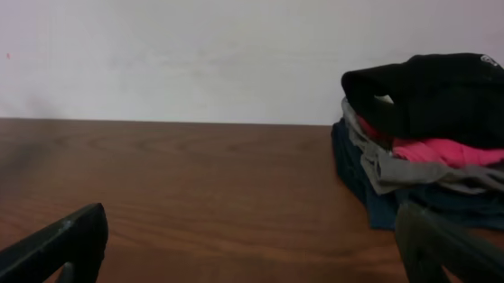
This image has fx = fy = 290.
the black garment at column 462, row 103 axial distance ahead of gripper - 25.1 cm.
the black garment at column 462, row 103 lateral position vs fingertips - 25.2 cm right.
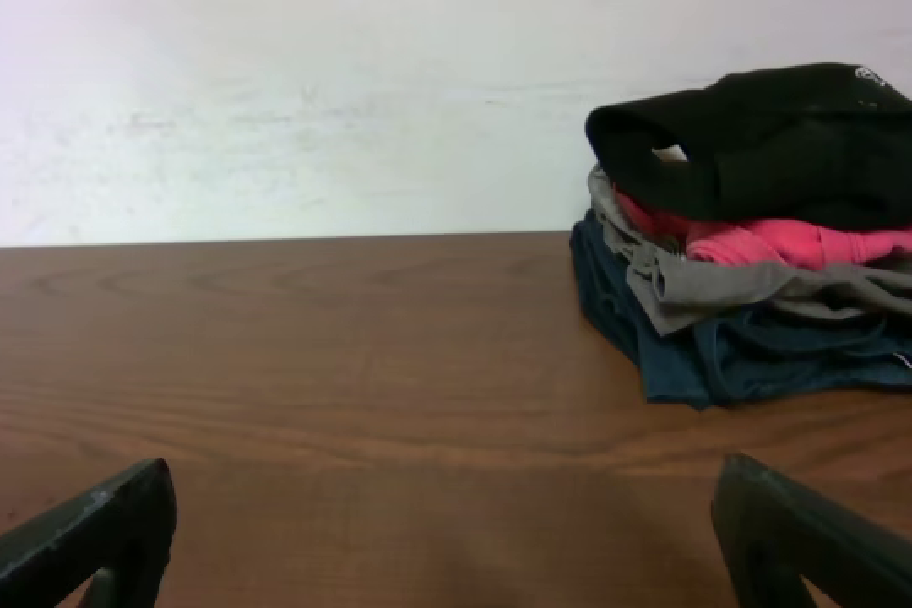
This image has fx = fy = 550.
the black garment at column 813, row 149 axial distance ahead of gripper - 26.7 cm.
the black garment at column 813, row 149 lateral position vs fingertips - 22.5 cm right.
